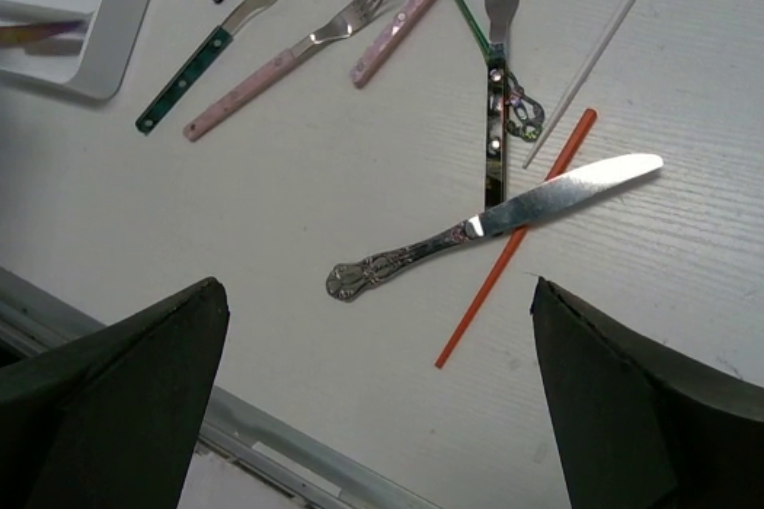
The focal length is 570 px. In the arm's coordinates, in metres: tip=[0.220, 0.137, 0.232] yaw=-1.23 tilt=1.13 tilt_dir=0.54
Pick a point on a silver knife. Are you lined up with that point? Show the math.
Silver knife: at (569, 189)
Where the gripper would land if it went straight down: (528, 324)
Gap right in the image ≈ 0.029 m
Gap up in the image ≈ 0.080 m
Image right, in the arm's axes = (cos(yaw), sin(yaw)) = (cos(-1.23), sin(-1.23)) = (0.334, -0.942)
Image up, in the arm's axes = (-sin(yaw), cos(yaw)) = (0.942, 0.334)
Move = gap right × image right + gap up × image up = 0.029 × (0.334, -0.942) + 0.080 × (0.942, 0.334) = (0.085, -0.001) m
New position = tip + move = (0.220, 0.137) + (0.085, -0.001) = (0.305, 0.136) m
Length of the move = √(0.085² + (-0.001)²) = 0.085 m
Lined up (within 0.02 m)? 0.085 ≥ 0.02, so no
